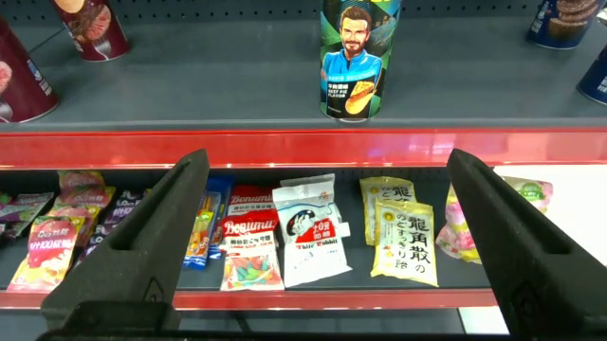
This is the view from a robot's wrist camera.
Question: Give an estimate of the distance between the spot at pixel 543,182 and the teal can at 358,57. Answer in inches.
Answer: 19.9

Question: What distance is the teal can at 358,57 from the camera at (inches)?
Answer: 10.6

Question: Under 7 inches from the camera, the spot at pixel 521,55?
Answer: nope

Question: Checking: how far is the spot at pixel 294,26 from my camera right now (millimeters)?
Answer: 518

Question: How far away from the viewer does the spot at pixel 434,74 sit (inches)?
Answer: 15.5

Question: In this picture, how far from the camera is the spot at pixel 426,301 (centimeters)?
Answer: 64.8

